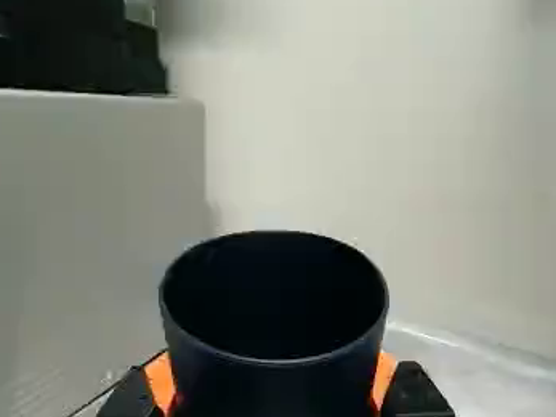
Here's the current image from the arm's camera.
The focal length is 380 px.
Query: Now find how far the point at (x=459, y=161) is from the point at (x=535, y=151). In inches, please.
Result: I'd say 2.6 inches.
Query: Say which is more distant from the camera: the point at (x=268, y=246) or the point at (x=535, y=151).
Result: I think the point at (x=535, y=151).
Query: What is the distance between the camera and the point at (x=459, y=169), in inches?
Result: Approximately 16.5 inches.
Query: Less than 23 inches from the camera: is that where the point at (x=519, y=32) is? (Y/N)
Result: Y.
